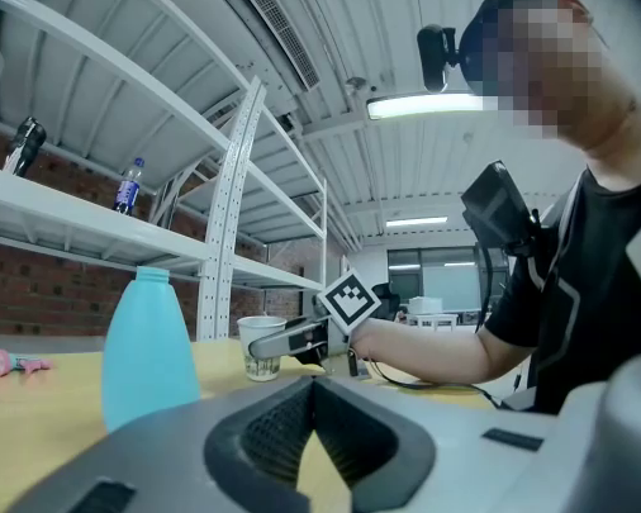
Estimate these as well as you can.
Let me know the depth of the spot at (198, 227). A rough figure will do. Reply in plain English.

Around 1178mm.

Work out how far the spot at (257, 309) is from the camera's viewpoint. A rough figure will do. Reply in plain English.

The camera is 1672mm from the spot at (257, 309).

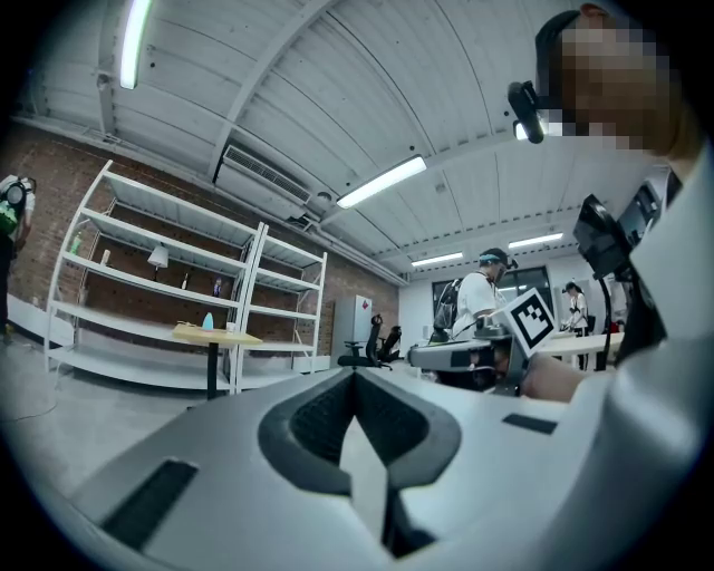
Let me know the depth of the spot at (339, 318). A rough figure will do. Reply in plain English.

Around 3168mm.

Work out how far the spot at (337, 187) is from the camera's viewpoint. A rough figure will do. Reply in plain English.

The camera is 2333mm from the spot at (337, 187).

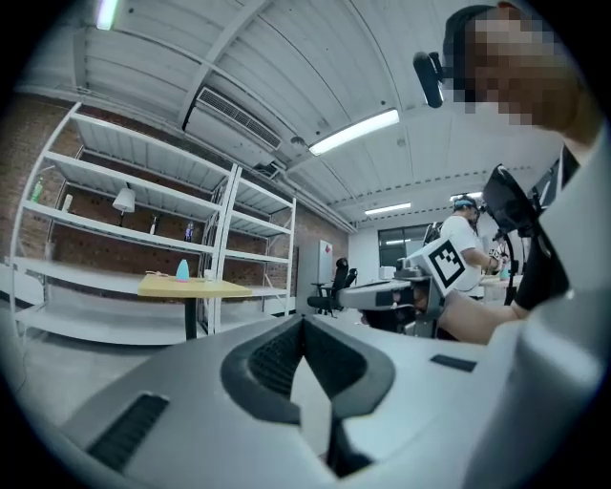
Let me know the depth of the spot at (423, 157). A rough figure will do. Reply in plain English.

Around 1965mm.

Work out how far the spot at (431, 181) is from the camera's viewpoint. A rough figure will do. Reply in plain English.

The camera is 2496mm from the spot at (431, 181).

